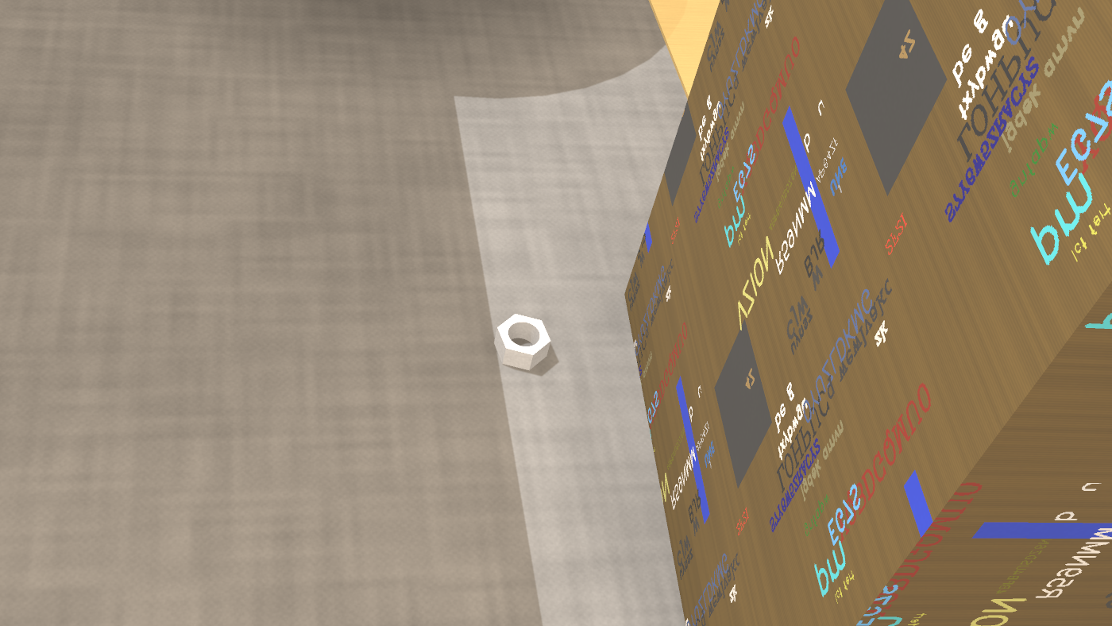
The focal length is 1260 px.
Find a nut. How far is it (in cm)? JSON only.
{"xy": [526, 332], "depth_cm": 34.3}
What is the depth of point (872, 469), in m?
0.203
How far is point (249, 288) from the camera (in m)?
0.339
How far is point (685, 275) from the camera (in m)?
0.305
